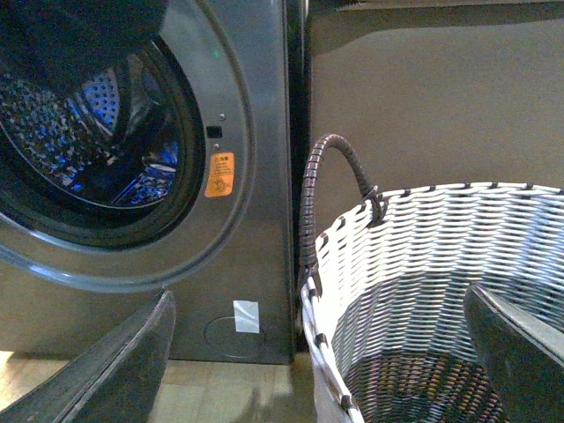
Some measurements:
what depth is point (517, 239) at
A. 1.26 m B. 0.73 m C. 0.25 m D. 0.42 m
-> D
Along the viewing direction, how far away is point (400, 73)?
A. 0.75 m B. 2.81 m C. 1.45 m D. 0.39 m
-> D
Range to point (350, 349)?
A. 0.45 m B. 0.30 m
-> A
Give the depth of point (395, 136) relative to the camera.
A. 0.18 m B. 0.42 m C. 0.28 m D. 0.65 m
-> B
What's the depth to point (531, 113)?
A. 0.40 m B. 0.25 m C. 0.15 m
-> A
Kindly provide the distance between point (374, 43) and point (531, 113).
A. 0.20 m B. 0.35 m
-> A
